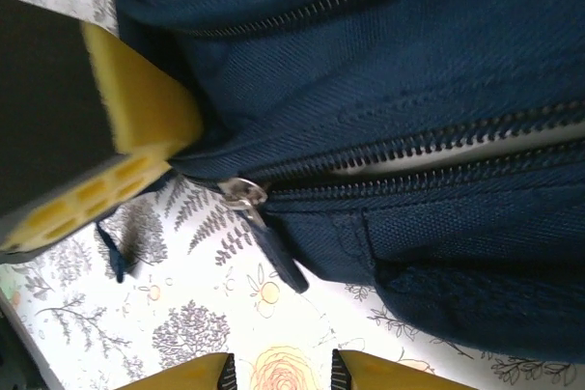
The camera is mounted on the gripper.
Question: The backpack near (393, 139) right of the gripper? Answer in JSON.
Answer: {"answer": true}

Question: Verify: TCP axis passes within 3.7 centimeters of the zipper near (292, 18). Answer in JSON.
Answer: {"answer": false}

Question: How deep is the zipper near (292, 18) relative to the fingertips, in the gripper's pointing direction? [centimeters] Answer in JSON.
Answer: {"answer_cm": 3.2}

